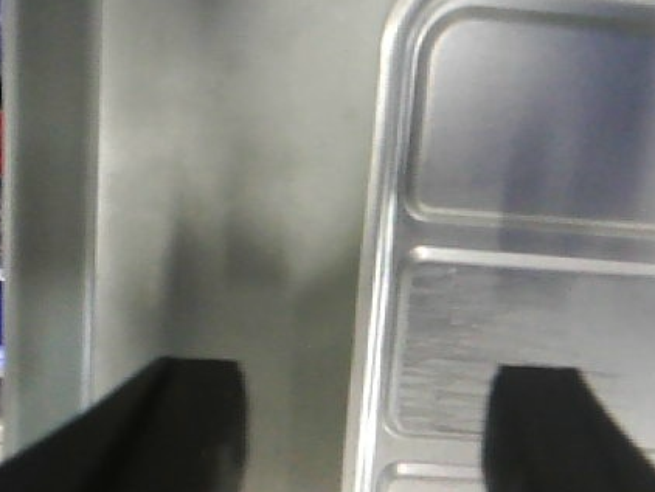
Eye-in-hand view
<question>Compute the depth of the silver tray near 652,334 in camera coordinates.</question>
<answer>Relative to the camera, the silver tray near 652,334 sits at a depth of 152 mm.</answer>
<question>Compute the depth of pixel 405,183 in camera coordinates.</question>
<answer>Relative to the camera, pixel 405,183 sits at a depth of 146 mm.</answer>
<question>Compute the depth of pixel 367,247 in camera coordinates.</question>
<answer>Relative to the camera, pixel 367,247 sits at a depth of 149 mm.</answer>
<question>Compute the depth of pixel 396,314 in camera coordinates.</question>
<answer>Relative to the camera, pixel 396,314 sits at a depth of 151 mm.</answer>
<question>Compute the depth of pixel 345,478 in camera coordinates.</question>
<answer>Relative to the camera, pixel 345,478 sits at a depth of 159 mm.</answer>
<question>Compute the depth of pixel 275,227 in camera coordinates.</question>
<answer>Relative to the camera, pixel 275,227 sits at a depth of 152 mm.</answer>
<question>How far is pixel 180,273 from where the picture was taken?</question>
<answer>The distance between the lens and pixel 180,273 is 153 mm.</answer>
